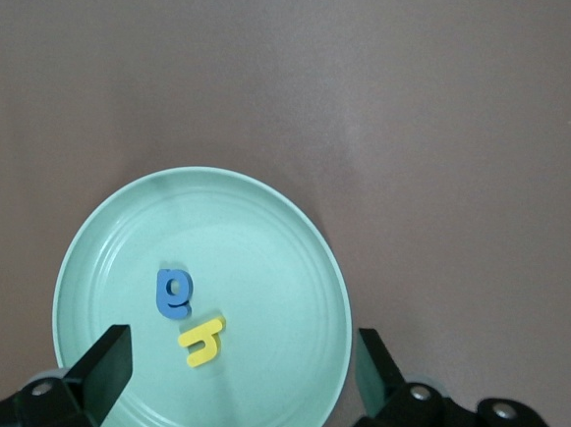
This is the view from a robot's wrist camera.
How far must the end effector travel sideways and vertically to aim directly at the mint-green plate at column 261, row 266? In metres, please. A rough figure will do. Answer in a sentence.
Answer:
The lateral and vertical move bringing the gripper in line with the mint-green plate is 0.01 m right and 0.01 m up.
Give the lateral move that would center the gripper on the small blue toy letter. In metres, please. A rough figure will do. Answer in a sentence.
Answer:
Taken left-right from the claw, the small blue toy letter is located 0.06 m left.
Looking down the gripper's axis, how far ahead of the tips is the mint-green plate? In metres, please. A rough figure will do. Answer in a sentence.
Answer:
The remaining forward travel before the fingers are even with the mint-green plate is 0.09 m.
